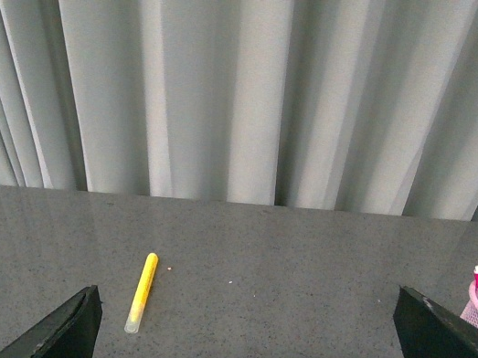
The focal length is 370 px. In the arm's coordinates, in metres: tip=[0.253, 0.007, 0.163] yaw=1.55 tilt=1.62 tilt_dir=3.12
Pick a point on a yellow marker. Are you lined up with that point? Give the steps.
Yellow marker: at (132, 323)
Spot straight below the gripper: below the image
Error right in the image ≈ -0.091 m
Error up in the image ≈ 0.233 m
Image right, in the arm's axes = (cos(yaw), sin(yaw)) = (cos(1.55), sin(1.55)) = (0.021, 1.000)
Image up, in the arm's axes = (-sin(yaw), cos(yaw)) = (-1.000, 0.021)
Move = error right · image right + error up · image up = -0.091 · (0.021, 1.000) + 0.233 · (-1.000, 0.021) = (-0.235, -0.086) m
New position = tip + move = (0.253, 0.007) + (-0.235, -0.086) = (0.018, -0.079) m
Length of the move = √((-0.235)² + (-0.086)²) = 0.250 m
Lined up (within 0.02 m)? 0.250 ≥ 0.02, so no
